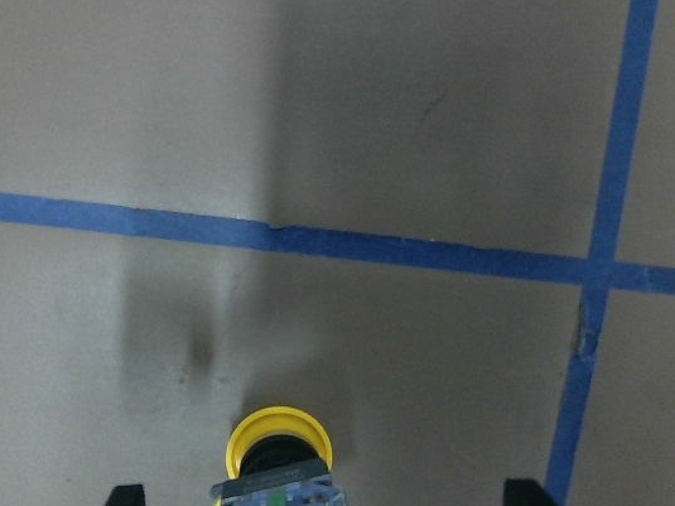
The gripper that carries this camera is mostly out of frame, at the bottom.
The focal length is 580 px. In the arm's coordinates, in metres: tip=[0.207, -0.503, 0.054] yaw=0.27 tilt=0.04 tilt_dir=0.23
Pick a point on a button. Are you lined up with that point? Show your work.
Button: pixel (278, 485)
Spot straight below the gripper: (320, 493)
Offset right in the image ≈ -0.011 m
Offset up in the image ≈ -0.001 m
Image right, in the arm's axes = (cos(yaw), sin(yaw)) = (cos(0.27), sin(0.27)) = (0.964, 0.267)
Image up, in the arm's axes = (-sin(yaw), cos(yaw)) = (-0.267, 0.964)
Move = offset right * image right + offset up * image up = -0.011 * (0.964, 0.267) + (-0.001) * (-0.267, 0.964) = (-0.010, -0.004) m
Goal = tip + move = (0.207, -0.503) + (-0.010, -0.004) = (0.197, -0.507) m
Distance to move = sqrt((-0.010)^2 + (-0.004)^2) = 0.011 m
Lined up (within 0.02 m)? 0.011 < 0.02, so yes
